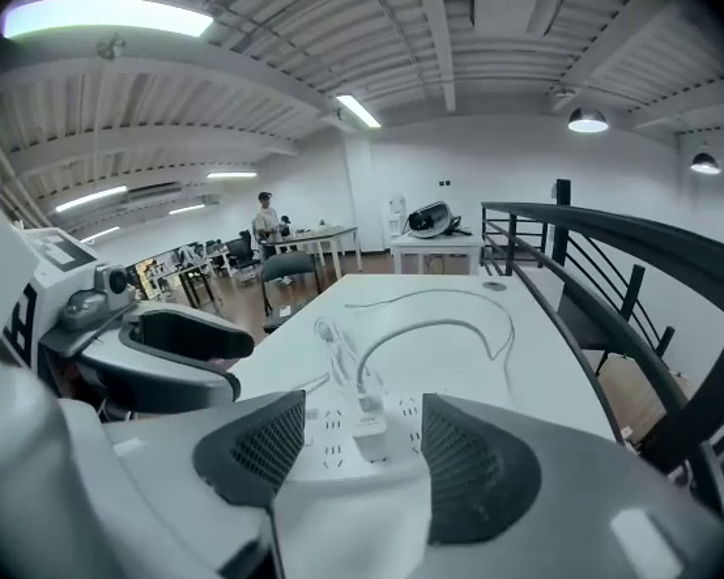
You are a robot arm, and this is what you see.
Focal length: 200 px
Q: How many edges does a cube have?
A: 12 edges
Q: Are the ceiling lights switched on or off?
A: Switched on
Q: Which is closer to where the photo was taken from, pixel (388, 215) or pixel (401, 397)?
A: pixel (401, 397)
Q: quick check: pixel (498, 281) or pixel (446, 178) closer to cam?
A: pixel (498, 281)
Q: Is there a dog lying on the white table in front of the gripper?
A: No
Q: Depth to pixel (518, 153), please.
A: 2.4m
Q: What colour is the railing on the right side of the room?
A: Black
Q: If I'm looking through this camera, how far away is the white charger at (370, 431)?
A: 0.1m
